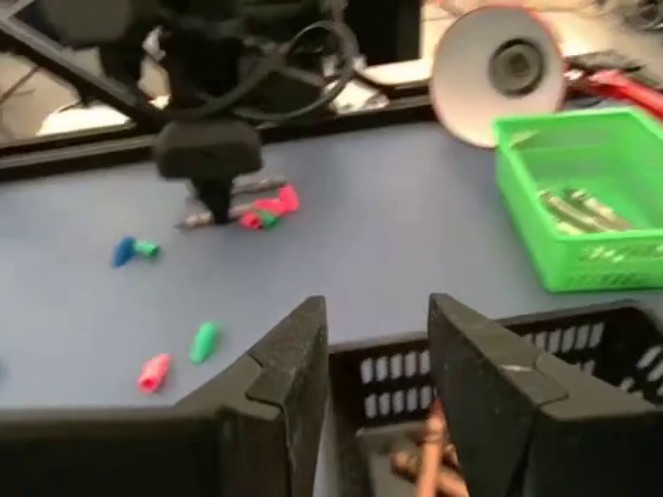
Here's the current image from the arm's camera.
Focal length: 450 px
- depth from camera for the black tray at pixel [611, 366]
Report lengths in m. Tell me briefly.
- It's roughly 0.22 m from the lens.
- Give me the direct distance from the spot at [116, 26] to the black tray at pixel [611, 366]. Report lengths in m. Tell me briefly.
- Somewhere around 0.30 m.
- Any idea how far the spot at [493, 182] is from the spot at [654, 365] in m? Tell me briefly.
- About 0.22 m apart.
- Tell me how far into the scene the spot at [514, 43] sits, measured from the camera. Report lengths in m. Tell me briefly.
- The camera is 0.42 m from the spot at [514, 43].
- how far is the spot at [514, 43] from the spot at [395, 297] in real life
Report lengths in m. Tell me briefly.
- roughly 0.28 m
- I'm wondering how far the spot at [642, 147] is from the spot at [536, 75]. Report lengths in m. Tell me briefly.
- About 0.13 m apart.
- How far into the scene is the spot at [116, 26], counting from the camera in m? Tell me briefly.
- Its depth is about 0.22 m.
